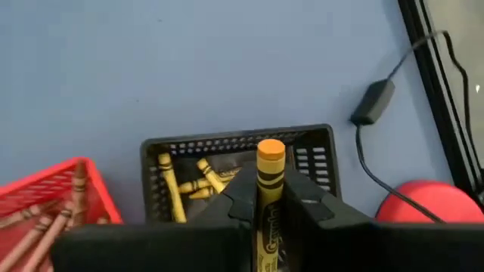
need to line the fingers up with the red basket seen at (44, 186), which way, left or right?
Left.

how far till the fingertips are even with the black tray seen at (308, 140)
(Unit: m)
Approx. 0.118 meters.

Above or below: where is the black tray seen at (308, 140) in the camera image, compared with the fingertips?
Above.

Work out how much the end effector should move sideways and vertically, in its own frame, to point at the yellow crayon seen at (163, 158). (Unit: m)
Left by 0.071 meters and down by 0.029 meters.

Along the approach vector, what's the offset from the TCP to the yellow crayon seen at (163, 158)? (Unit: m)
Approx. 0.080 meters.

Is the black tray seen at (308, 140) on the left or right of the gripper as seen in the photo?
Right.

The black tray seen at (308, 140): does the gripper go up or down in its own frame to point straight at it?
Down.

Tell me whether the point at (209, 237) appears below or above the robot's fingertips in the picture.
Below.

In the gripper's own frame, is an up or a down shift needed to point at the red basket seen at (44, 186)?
Down.

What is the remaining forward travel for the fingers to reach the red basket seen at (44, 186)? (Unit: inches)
Approx. 1.8 inches.

